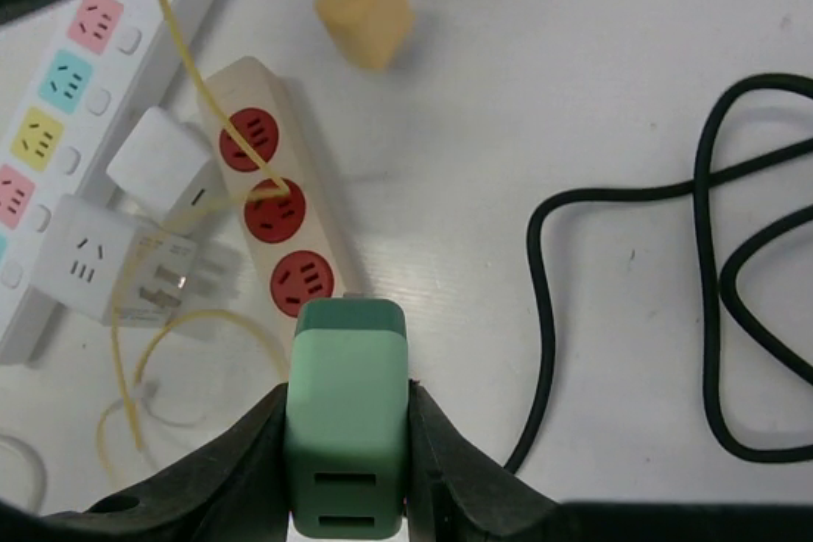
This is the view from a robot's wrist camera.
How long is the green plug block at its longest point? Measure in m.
0.054 m
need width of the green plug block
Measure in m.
0.025 m
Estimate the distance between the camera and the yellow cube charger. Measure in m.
0.281 m
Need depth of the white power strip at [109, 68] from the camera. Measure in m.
0.358 m
